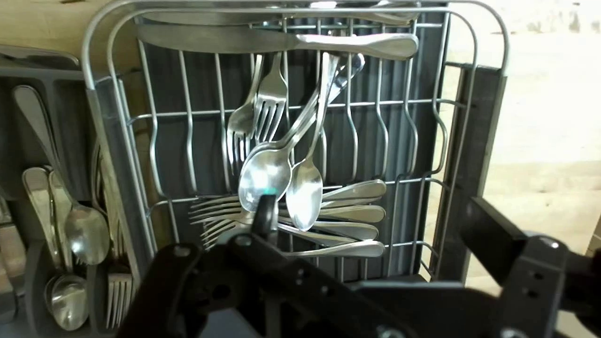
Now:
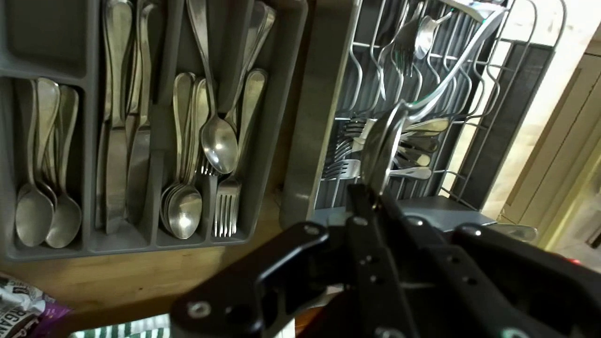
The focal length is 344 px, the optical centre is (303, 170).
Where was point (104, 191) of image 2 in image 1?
out of view
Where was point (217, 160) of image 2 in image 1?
[81, 252]
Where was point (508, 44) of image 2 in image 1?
[457, 70]
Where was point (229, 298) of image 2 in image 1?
on the gripper
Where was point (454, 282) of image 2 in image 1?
on the gripper
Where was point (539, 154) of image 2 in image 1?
out of view
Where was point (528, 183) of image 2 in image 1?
out of view
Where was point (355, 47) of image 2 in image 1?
[196, 117]
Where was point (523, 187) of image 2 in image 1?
out of view
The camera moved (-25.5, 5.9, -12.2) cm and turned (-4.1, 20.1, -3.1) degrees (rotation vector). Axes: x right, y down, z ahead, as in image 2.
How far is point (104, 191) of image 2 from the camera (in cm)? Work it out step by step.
Match in image 1: out of view, so can't triangulate
Depth by eye ≈ 36.8 cm
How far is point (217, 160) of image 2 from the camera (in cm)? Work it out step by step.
Match in image 1: (81, 252)
Lens distortion: small
Without the rotation = (81, 252) rotated by (4.1, -20.1, 3.1) degrees = (-151, 232)
Parallax in x = -151 - 217 = -368 px
Pixels from centre = -151 - 303 = -454 px
Depth = (focal length × move right - pixels from centre × move ahead) / parallax = (344 × (-25.5) - (-454) × (-12.2)) / (-368) = (-8772 - 5538.8) / (-368) = -14310.8 / (-368) = 38.9 cm
